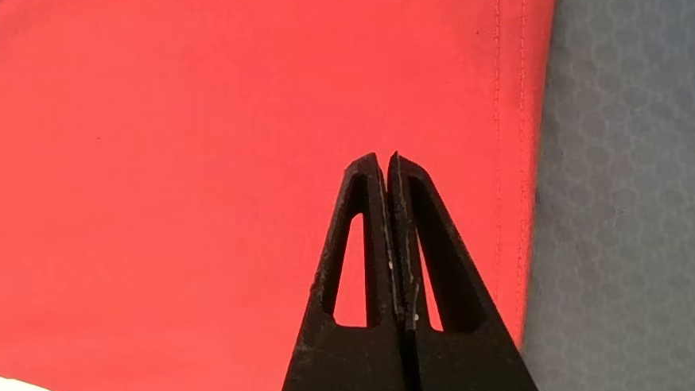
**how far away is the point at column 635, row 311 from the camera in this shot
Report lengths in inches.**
7.1 inches

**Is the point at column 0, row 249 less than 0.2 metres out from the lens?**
no

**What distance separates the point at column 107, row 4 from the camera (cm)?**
20.7 centimetres

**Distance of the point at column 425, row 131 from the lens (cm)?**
17.8 centimetres

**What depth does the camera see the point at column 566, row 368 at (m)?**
0.196 metres

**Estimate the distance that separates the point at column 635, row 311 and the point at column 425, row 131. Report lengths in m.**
0.098 metres

